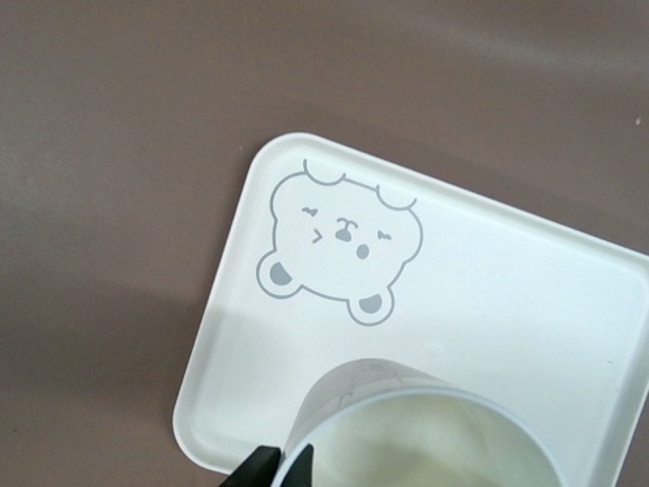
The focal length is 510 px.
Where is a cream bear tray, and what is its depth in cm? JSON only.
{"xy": [358, 257], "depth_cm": 33.2}
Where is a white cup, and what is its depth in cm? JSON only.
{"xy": [404, 440], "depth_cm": 20.3}
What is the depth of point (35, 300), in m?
0.32
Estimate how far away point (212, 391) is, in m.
0.33
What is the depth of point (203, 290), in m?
0.33
